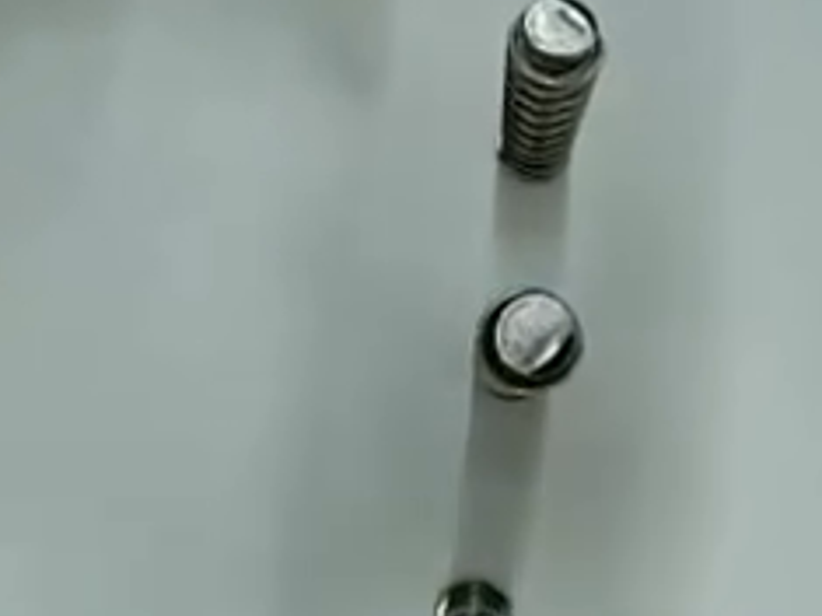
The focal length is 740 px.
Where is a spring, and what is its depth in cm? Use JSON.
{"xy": [554, 50], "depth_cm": 10.6}
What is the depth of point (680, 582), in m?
0.154
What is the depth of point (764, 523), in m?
0.155
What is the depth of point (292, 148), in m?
0.163
